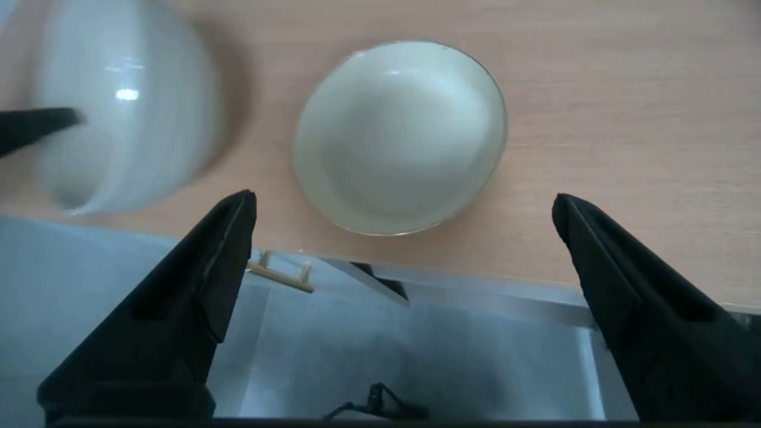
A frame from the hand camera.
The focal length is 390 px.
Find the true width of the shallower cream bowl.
approximately 154 mm
